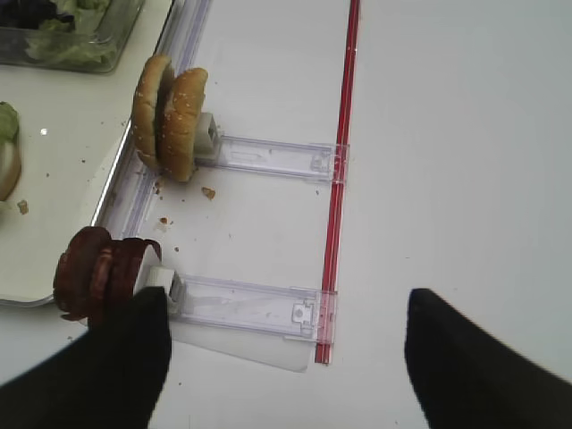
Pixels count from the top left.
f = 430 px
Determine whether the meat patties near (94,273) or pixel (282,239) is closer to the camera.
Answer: The meat patties near (94,273) is nearer the lens.
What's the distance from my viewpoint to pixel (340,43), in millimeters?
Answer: Pixel (340,43) sits about 458 mm away.
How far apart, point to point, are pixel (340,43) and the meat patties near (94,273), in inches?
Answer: About 13.0 in apart.
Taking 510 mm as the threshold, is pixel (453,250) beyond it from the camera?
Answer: no
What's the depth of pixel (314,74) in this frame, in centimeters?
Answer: About 43.7 cm.
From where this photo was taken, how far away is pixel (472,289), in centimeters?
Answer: Estimated at 33.8 cm.
